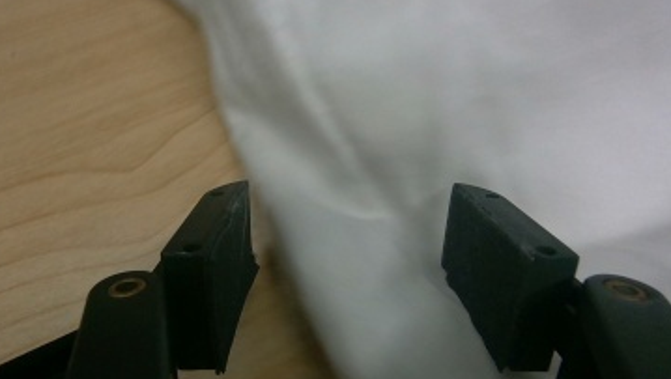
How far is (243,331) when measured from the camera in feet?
0.353

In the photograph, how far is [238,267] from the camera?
0.276 ft

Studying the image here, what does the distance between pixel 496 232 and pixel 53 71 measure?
0.157 m

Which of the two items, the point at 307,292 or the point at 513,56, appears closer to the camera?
the point at 307,292

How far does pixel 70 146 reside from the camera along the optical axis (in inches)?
5.07

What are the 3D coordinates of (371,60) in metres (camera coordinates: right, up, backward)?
(0.013, 0.046, -0.149)

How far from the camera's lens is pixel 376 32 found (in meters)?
0.155

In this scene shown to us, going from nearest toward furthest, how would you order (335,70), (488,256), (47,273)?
(488,256) < (47,273) < (335,70)

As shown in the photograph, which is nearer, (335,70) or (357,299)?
(357,299)

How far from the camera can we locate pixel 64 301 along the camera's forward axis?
10.6 centimetres

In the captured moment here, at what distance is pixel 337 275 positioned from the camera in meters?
0.096

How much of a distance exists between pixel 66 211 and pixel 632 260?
0.160 m

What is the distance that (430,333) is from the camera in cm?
9.1

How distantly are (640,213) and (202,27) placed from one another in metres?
0.162

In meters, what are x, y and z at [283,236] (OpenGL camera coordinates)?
(-0.013, -0.012, -0.100)

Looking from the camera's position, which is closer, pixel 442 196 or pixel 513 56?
pixel 442 196

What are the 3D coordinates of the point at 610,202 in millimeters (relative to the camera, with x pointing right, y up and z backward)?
(85, -4, -131)

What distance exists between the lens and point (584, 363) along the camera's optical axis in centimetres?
6.5

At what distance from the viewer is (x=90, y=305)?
0.060 m

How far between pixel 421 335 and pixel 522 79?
10.5cm

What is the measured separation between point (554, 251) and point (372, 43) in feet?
0.346

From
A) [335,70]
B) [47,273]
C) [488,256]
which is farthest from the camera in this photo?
[335,70]

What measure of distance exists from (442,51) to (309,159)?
0.073 meters
